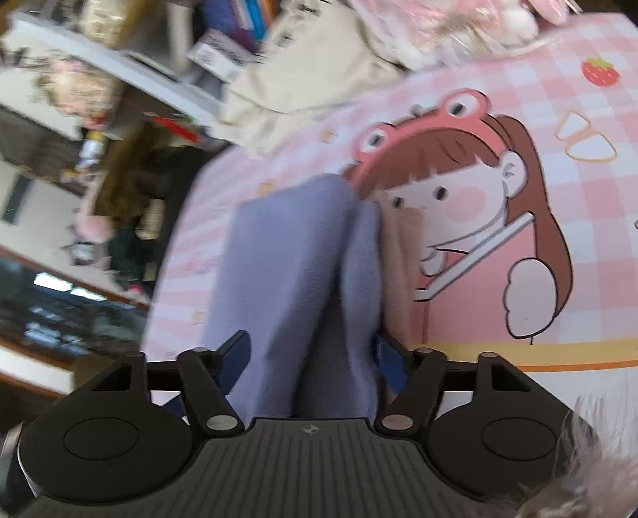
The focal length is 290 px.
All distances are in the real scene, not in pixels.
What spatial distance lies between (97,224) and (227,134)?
51.9 cm

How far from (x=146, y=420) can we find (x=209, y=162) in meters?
0.713

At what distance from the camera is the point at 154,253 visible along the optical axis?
66.3cm

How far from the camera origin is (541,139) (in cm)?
14.5

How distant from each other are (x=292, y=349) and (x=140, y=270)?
65.8 cm

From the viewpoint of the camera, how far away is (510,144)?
0.163 meters

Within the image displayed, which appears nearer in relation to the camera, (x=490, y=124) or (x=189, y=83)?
(x=490, y=124)

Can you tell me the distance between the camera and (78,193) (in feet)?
6.057

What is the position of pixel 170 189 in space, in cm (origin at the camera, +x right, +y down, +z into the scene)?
(-32.7, -18.1, 64.0)

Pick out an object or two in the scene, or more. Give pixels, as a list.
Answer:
- brownish-pink cloth (403, 255)
- purple garment (287, 259)

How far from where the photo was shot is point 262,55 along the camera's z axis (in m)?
0.367

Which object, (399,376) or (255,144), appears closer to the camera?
(399,376)

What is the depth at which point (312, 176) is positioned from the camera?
1.056 feet

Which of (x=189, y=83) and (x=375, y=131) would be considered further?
(x=189, y=83)

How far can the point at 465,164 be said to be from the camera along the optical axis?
0.188m

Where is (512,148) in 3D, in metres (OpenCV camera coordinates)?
(0.144, -0.083, 0.162)

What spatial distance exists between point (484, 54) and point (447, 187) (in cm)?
14.8

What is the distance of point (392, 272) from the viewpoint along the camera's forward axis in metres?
0.169
